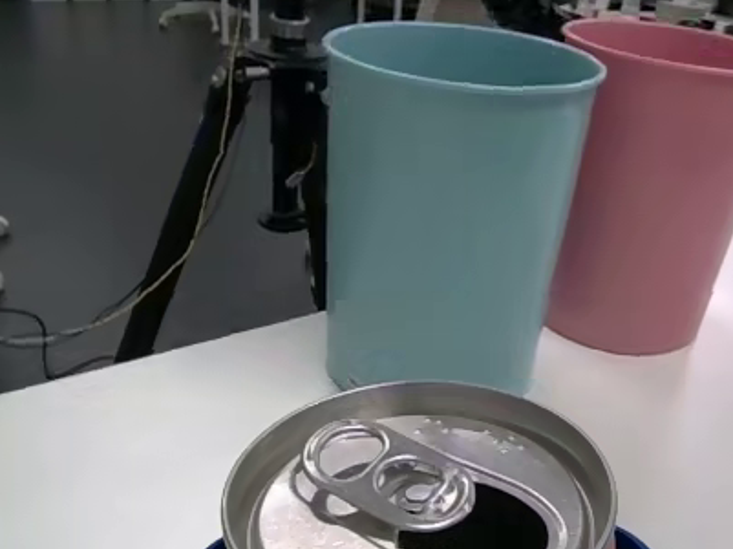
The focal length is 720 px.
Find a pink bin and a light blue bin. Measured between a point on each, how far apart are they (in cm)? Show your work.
Pink bin: at (673, 141), depth: about 46.7 cm
Light blue bin: at (452, 187), depth: about 37.3 cm
Difference across the image: about 15.4 cm
Depth difference = 46.7 - 37.3 = 9.4 cm
Distance = sqrt(difference across the image^2 + depth difference^2) = sqrt(15.4^2 + 9.4^2) = 18.0 cm
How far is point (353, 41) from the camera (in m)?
0.45
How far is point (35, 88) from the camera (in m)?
3.82
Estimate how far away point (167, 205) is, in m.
2.71
